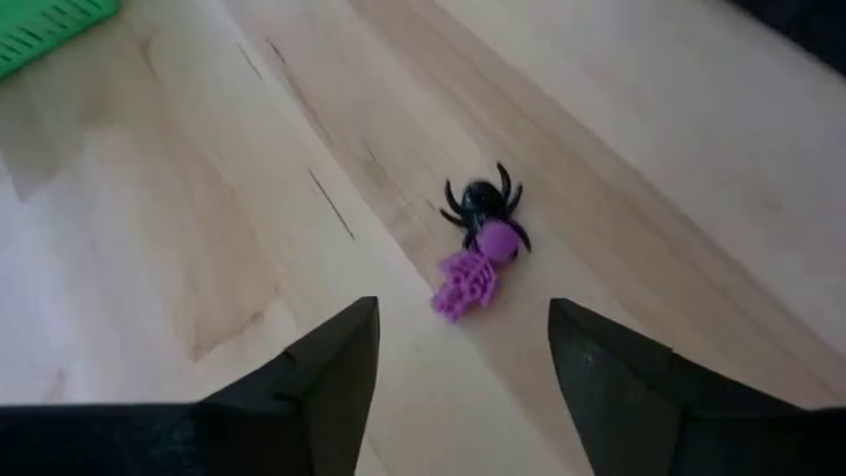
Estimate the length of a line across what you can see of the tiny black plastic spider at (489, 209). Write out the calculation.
Physical size ≈ 2.5 cm
Endpoints: (444, 216), (516, 206)
Apparent size = √((516 − 444)² + (216 − 206)²) = 73 px
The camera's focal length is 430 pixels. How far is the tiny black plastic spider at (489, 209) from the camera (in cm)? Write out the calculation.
Distance = focal length × physical size ÷ apparent size = 430 × 2.5 ÷ 73 = 14.7 cm
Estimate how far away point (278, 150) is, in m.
0.175
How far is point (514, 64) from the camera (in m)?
0.159
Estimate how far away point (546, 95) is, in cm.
15.3
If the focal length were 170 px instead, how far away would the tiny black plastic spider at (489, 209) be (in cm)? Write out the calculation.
Distance = focal length × physical size ÷ apparent size = 170 × 2.5 ÷ 73 = 5.8 cm
